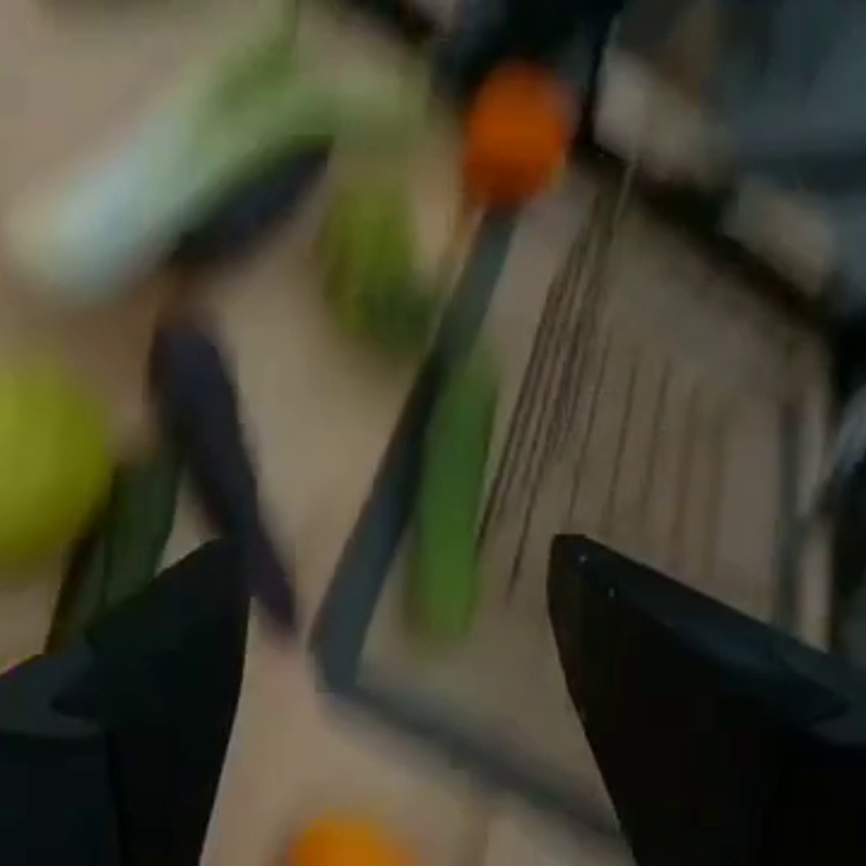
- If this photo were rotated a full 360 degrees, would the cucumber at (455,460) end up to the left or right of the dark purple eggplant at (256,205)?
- right
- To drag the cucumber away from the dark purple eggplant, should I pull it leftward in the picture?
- no
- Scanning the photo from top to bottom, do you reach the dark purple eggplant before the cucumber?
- yes
